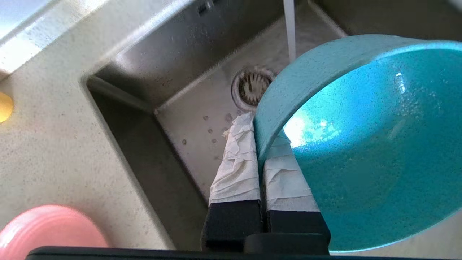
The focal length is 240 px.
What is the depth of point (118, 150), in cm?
34.3
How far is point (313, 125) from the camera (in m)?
0.159
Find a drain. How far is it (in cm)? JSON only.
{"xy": [252, 86], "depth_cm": 53.6}
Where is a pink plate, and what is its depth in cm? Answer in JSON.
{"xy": [46, 228], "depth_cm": 32.1}
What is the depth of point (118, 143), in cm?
35.3
